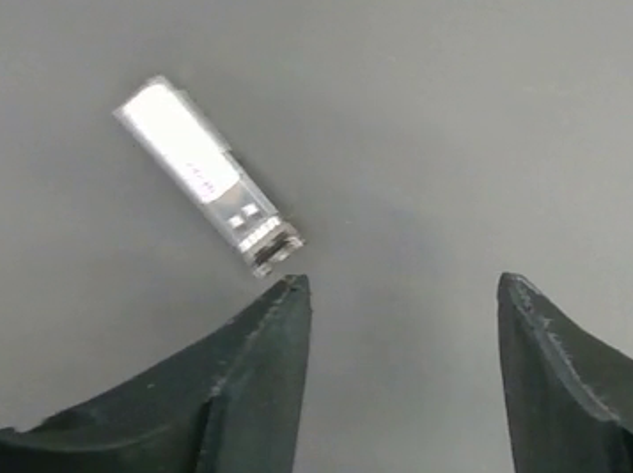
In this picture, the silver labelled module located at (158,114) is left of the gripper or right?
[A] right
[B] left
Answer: [B]
